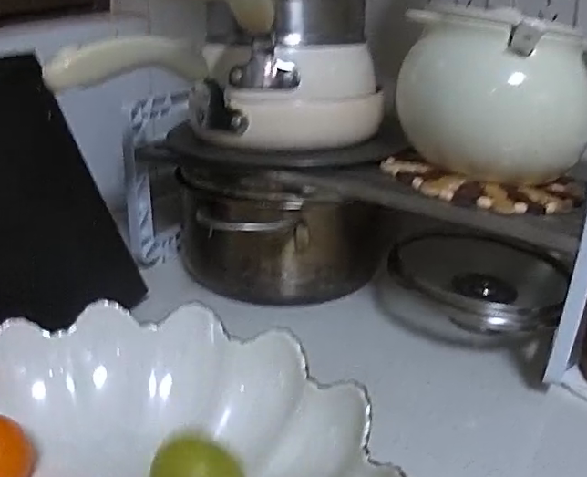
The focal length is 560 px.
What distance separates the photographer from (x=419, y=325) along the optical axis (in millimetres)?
471

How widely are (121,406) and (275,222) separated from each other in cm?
19.4

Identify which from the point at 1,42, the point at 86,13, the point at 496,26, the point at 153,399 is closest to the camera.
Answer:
the point at 153,399

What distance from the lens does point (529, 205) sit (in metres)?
0.367

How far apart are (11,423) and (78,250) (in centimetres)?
15.8

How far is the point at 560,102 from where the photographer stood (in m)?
0.367

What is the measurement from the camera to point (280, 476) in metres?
0.283

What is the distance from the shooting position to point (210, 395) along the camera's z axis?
324 mm

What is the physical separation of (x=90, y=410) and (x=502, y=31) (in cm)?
37.0

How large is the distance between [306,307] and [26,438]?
0.268 meters

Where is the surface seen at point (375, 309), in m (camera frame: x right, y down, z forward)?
(0.074, 0.063, 0.496)

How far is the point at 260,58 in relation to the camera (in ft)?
1.416

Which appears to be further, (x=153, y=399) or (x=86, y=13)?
(x=86, y=13)

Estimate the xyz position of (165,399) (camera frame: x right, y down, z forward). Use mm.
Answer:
(-79, 96, 328)

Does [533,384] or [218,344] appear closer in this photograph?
[218,344]

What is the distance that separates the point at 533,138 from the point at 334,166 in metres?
0.154

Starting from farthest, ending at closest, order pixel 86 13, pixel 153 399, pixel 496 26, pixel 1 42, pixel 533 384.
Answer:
1. pixel 86 13
2. pixel 1 42
3. pixel 533 384
4. pixel 496 26
5. pixel 153 399

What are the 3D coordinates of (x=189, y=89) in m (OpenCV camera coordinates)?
(-0.103, -0.151, 0.544)

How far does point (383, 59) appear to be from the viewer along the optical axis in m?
0.576

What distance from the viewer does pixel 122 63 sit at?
0.345 meters

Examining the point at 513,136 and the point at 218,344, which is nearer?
the point at 218,344

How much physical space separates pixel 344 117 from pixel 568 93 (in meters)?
0.177

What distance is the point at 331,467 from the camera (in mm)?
264
